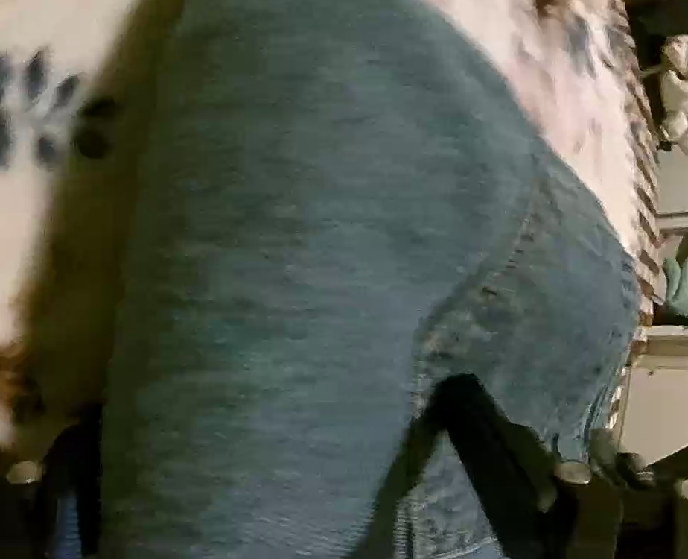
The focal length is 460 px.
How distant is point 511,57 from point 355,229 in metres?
0.158

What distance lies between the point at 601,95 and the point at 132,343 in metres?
0.356

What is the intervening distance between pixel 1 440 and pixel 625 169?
0.427m

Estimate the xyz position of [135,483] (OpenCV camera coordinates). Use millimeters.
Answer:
(-34, 35, 65)

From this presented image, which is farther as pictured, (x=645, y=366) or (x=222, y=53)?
(x=645, y=366)

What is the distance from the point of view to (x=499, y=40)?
0.179m

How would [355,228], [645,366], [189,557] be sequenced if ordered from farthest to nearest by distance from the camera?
[645,366], [355,228], [189,557]

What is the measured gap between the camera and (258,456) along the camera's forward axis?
7.0 cm

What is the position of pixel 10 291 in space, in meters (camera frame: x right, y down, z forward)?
(-0.066, 0.003, 0.074)

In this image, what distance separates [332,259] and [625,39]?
0.544 m

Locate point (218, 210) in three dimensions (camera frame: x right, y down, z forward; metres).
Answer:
(-0.020, -0.011, 0.072)

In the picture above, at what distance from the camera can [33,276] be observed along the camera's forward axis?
3.03 inches

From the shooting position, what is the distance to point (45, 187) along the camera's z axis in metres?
0.076

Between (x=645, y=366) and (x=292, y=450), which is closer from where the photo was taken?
(x=292, y=450)

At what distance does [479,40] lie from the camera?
0.547ft

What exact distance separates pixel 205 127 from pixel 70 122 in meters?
0.034

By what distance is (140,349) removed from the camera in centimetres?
7.1

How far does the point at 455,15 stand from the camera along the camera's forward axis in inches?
6.15

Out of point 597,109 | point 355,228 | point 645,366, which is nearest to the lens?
point 355,228

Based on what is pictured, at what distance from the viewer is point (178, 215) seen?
7.2 cm

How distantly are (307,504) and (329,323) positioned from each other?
0.033 metres

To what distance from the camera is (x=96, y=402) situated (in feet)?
0.287

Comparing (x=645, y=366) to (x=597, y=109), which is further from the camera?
(x=645, y=366)
